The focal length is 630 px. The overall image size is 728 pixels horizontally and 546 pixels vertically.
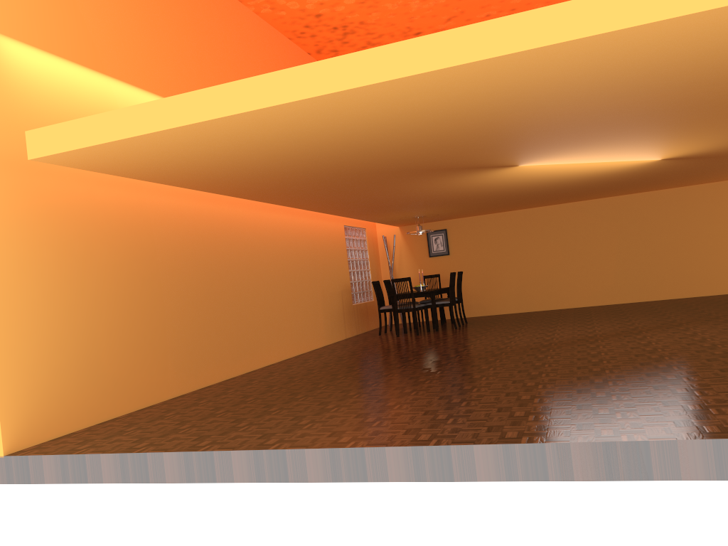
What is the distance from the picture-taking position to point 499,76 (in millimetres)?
3082

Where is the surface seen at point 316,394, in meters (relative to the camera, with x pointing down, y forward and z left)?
(0.91, 4.71, 0.35)

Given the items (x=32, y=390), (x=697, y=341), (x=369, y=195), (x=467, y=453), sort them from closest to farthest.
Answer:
(x=467, y=453) < (x=32, y=390) < (x=697, y=341) < (x=369, y=195)

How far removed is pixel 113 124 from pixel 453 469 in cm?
254

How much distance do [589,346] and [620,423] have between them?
2783 millimetres

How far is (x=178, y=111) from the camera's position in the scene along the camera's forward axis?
10.9ft

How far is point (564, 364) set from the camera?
189 inches

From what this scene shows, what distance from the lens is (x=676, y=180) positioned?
8.70m

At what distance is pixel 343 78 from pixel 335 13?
5417 mm

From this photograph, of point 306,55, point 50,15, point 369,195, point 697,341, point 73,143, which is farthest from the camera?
point 306,55

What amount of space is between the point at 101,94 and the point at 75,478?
9.57 ft

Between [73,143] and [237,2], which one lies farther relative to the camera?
[237,2]

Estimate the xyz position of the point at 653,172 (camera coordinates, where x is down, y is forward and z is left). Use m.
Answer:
(-1.20, 7.55, -3.47)

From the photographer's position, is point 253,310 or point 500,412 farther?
point 253,310

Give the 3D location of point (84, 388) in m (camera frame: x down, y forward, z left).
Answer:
(0.81, 4.42, 1.96)

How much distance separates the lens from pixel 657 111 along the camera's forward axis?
4274mm

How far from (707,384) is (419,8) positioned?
6.16 metres

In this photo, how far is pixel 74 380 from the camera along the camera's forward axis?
4.34 metres

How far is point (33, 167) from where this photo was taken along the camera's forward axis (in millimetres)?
4220

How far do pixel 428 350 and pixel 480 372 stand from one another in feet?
6.20

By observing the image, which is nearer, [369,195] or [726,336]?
[726,336]

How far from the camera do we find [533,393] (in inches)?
151

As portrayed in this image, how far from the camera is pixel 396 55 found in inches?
116
